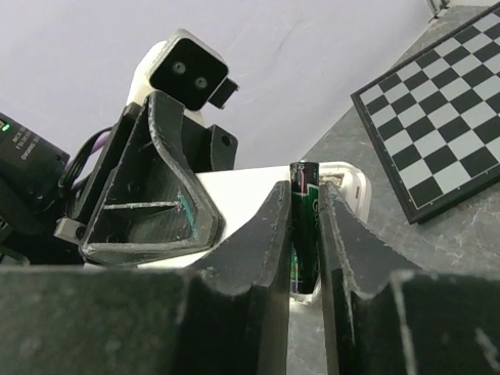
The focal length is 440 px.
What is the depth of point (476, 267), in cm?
44.9
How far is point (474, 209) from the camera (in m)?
0.500
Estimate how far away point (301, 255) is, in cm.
13.7
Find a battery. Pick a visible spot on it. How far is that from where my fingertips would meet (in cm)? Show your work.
Where the fingertips would meet: at (305, 189), depth ≈ 15.0 cm
Battery: at (302, 169), depth ≈ 14.4 cm
Ahead = object depth - fingertip depth = 14.4 - 15.0 = -0.6 cm
Right of the fingertips ≈ -0.1 cm
Down from the fingertips ≈ -0.7 cm
Straight-line distance = √(ahead² + right² + down²) = √((-0.6)² + (-0.1)² + (-0.7)²) = 0.9 cm
